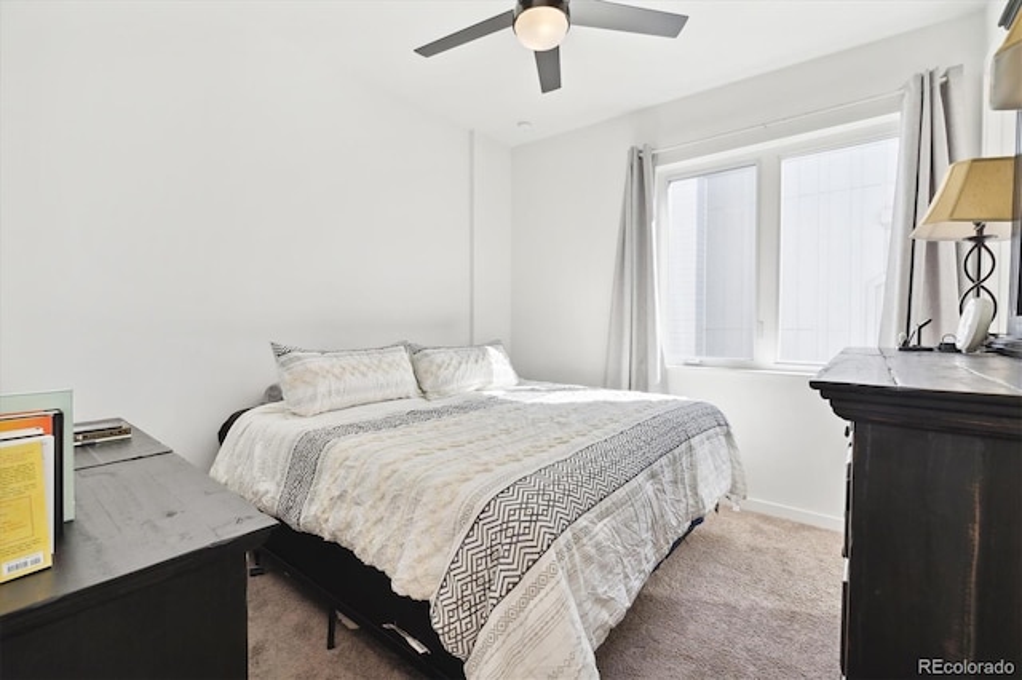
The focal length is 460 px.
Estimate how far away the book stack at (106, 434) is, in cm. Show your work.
Endpoints: (73, 435), (131, 427)
Physical span ≈ 18.6 cm
Apparent span = √((131 - 73)² + (435 - 427)²) = 59 px
Depth = focal length · physical span / apparent span = 460 · 18.6 / 59 = 145.0 cm
